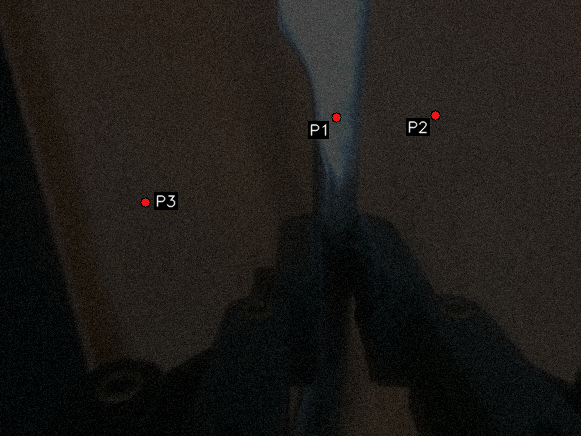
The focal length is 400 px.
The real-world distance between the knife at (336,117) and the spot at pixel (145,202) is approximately 0.093 metres.
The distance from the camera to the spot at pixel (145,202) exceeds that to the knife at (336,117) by 0.064 metres.
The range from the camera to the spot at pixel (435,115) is 0.144 metres.
